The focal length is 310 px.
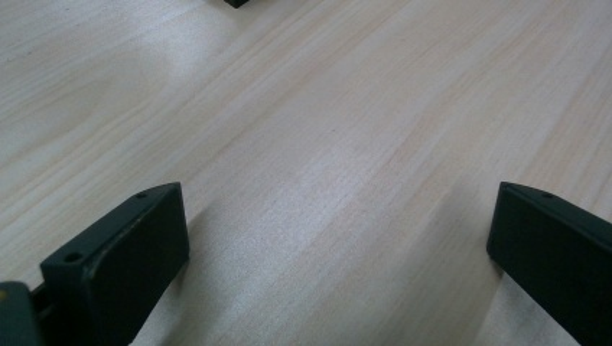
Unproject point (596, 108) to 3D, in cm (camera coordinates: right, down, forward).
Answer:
(13.6, -3.0, 14.5)

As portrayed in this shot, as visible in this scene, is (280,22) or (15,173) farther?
(280,22)

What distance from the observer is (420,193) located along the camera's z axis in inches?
4.95

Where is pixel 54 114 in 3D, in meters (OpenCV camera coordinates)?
(-0.118, -0.028, 0.146)

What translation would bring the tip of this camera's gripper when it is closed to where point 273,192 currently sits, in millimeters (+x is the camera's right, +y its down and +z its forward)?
(-23, 0, 12)

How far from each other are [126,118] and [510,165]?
6.71 inches

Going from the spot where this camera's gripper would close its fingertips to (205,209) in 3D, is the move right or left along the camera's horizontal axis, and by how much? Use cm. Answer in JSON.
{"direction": "left", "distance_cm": 4.9}

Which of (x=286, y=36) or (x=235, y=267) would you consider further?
(x=286, y=36)

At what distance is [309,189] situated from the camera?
4.97 inches

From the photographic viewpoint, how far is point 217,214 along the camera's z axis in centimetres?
12.2

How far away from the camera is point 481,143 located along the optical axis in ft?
0.45

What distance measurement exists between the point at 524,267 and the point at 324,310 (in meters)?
0.06

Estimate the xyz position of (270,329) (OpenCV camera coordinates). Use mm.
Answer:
(-12, 53, 105)

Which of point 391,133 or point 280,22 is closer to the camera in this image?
point 391,133

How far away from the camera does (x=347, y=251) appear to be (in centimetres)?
11.5

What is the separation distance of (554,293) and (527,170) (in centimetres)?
7.3

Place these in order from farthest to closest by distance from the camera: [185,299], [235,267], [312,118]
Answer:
[312,118] → [235,267] → [185,299]

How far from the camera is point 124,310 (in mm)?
68

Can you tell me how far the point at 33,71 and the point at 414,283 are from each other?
8.07 inches

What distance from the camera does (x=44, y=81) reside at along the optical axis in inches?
6.11

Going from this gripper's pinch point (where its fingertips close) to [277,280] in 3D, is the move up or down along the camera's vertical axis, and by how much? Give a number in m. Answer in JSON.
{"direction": "down", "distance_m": 0.030}

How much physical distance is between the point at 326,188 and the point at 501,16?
0.15 meters

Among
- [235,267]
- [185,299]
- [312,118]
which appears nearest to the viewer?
[185,299]

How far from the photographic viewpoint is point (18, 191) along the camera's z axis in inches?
5.04

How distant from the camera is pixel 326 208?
0.12 m

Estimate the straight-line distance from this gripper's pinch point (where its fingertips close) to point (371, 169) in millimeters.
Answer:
26

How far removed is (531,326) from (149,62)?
7.78 inches
